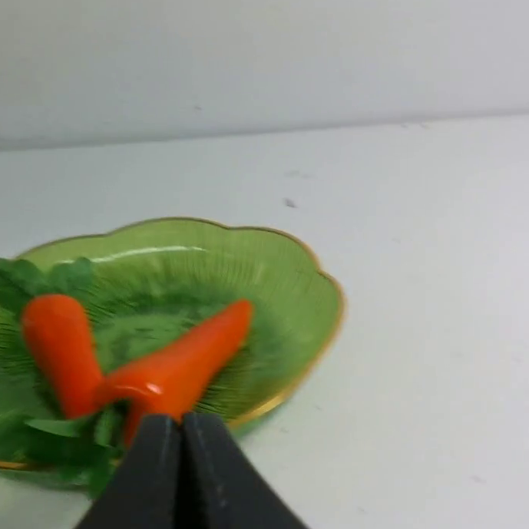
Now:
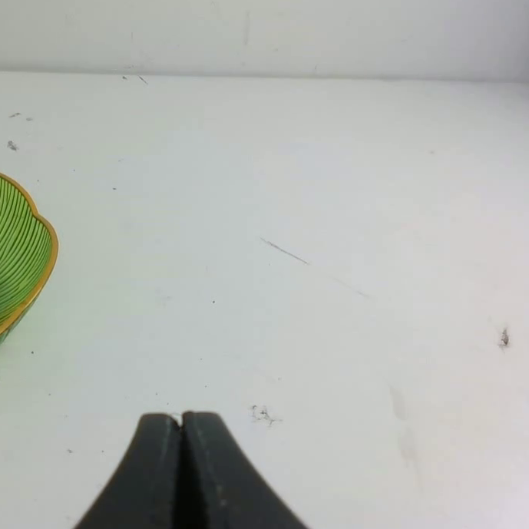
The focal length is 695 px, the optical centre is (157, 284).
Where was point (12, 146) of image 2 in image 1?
[289, 203]
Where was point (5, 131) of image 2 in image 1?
[282, 189]
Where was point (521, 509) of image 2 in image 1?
out of view
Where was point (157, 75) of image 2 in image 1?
[439, 118]
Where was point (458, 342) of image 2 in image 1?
out of view
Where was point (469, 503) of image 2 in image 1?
out of view
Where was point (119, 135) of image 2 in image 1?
[400, 184]
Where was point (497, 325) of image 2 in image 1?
out of view
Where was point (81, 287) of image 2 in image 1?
[367, 343]
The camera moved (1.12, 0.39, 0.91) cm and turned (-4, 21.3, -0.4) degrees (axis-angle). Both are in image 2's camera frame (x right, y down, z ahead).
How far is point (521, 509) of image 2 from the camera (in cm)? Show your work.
Same point in image 1: out of view, so can't triangulate
Depth ≈ 29.1 cm
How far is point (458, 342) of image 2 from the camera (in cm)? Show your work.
Same point in image 1: out of view, so can't triangulate
Depth ≈ 38.3 cm
